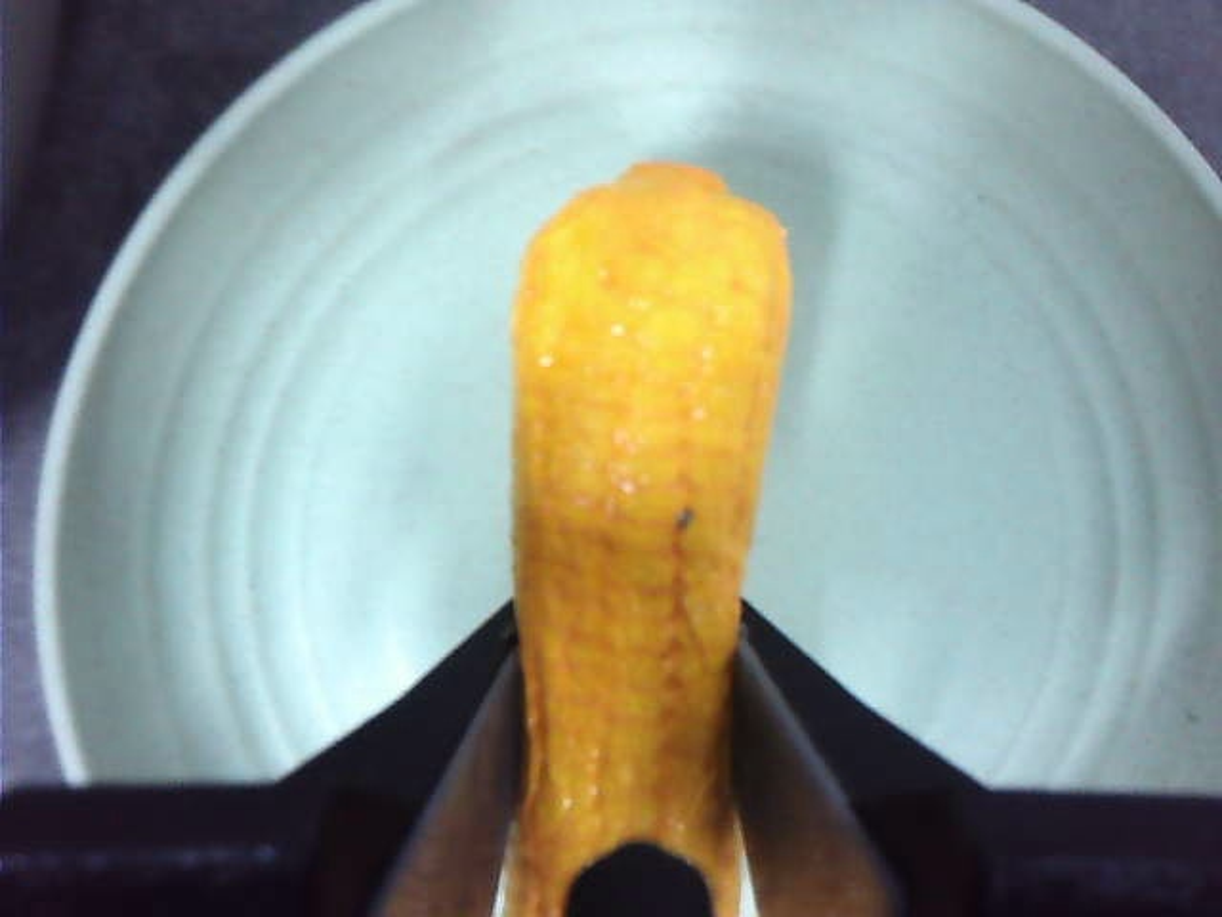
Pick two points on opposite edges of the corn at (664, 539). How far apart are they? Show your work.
True size ≈ 2.9 cm
Edge pixels: (516, 538), (749, 541)
Apparent size = sqrt((749 - 516)^2 + (541 - 538)^2) = 233 px
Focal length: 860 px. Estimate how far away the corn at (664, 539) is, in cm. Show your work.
Distance from the camera = focal length * true size / apparent size = 860 * 2.9 / 233 = 10.7 cm
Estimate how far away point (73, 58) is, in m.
0.16
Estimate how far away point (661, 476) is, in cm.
10.0
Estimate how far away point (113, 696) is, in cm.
14.0
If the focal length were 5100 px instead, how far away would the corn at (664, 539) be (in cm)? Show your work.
Distance from the camera = focal length * true size / apparent size = 5100 * 2.9 / 233 = 63.5 cm
